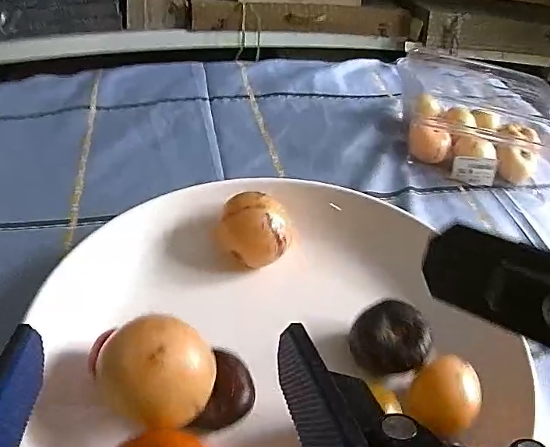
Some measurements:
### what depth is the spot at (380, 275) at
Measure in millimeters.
291mm.

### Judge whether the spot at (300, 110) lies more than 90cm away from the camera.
No.

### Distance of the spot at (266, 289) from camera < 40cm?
Yes.

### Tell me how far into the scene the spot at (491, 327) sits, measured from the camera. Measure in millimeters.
245mm.

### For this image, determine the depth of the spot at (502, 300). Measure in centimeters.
9.2cm.

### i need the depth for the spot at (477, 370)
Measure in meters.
0.236m.

